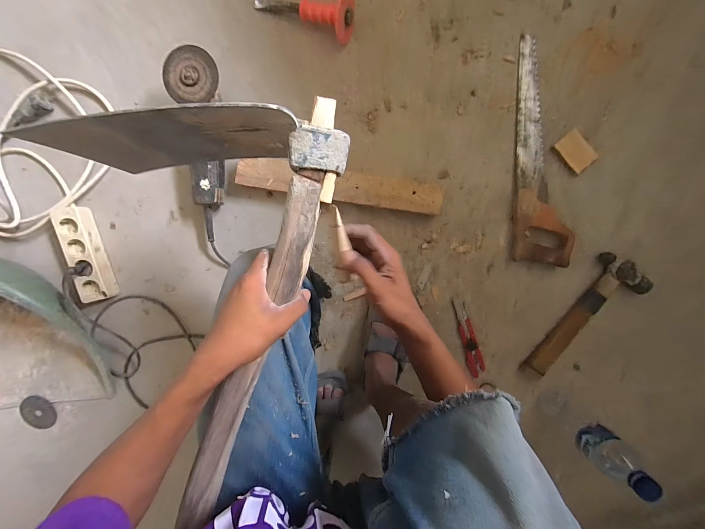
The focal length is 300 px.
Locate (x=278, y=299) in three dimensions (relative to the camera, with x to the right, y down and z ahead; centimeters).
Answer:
(-8.0, 3.8, 32.2)

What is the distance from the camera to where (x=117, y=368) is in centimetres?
67.6

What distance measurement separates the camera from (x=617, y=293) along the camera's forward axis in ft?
1.964

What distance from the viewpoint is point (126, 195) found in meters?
0.645

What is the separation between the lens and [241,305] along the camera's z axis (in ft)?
0.988

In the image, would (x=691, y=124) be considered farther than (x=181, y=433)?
Yes

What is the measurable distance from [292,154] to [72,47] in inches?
26.98

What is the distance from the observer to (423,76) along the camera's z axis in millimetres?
587

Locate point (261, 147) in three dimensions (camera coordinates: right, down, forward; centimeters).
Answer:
(-11.3, -14.5, 36.6)

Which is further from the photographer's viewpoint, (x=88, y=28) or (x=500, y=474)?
(x=88, y=28)

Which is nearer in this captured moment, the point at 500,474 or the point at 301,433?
the point at 500,474

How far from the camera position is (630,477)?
449mm

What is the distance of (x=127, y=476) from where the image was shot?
294 millimetres

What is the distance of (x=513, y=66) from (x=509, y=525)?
710 mm

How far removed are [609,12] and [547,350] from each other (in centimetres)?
65.6

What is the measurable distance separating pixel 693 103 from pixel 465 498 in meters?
0.845

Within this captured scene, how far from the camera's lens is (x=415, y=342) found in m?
0.372

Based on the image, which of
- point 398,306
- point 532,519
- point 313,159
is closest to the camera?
point 532,519

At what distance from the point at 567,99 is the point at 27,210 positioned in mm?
1164

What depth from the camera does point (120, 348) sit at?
0.680m

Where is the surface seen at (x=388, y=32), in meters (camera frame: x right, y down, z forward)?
(0.069, -0.451, 0.579)

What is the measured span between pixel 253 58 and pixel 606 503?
121.5 cm

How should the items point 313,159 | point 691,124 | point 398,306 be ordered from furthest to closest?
1. point 691,124
2. point 398,306
3. point 313,159
